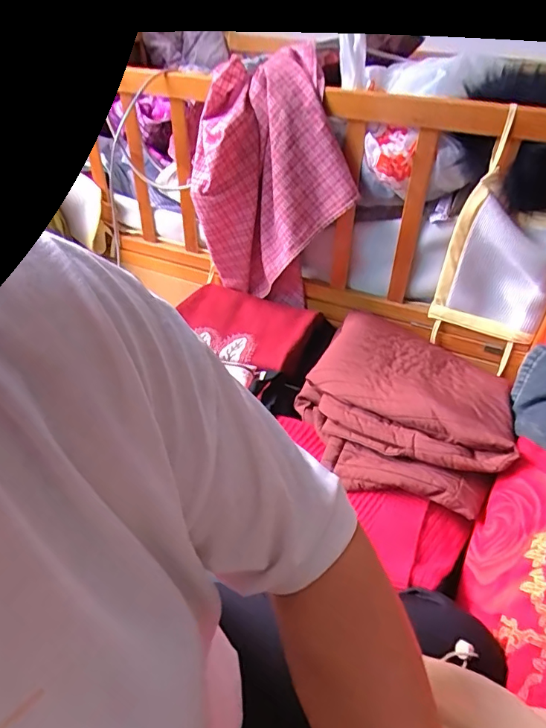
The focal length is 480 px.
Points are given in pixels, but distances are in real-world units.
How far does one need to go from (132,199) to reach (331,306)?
45.8 centimetres

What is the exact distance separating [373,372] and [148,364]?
521mm

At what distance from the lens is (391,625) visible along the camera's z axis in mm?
299

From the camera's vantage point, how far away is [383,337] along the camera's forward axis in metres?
0.771

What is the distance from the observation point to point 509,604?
502 mm

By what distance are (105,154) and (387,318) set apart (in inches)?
26.43

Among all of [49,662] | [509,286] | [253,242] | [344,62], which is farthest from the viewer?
[253,242]

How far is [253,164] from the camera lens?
2.385 feet

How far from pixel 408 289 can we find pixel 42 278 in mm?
716

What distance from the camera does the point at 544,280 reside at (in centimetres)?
69.9

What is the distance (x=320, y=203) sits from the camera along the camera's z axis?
29.01 inches

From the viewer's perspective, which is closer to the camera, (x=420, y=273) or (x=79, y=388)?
(x=79, y=388)

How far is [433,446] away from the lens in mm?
625

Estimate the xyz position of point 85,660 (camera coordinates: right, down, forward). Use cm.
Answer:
(-7.6, 12.0, 19.4)

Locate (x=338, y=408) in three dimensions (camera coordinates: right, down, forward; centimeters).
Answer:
(9.3, 6.3, 68.0)

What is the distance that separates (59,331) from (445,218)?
662 mm

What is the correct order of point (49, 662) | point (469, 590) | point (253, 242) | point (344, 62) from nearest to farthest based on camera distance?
point (49, 662), point (469, 590), point (344, 62), point (253, 242)

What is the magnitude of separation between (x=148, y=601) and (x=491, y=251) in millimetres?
667

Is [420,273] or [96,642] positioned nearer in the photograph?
[96,642]

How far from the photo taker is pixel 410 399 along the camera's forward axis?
2.136 feet

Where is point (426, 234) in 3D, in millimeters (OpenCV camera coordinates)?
(240, -203, 752)

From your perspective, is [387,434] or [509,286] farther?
[509,286]

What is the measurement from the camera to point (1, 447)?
177 millimetres
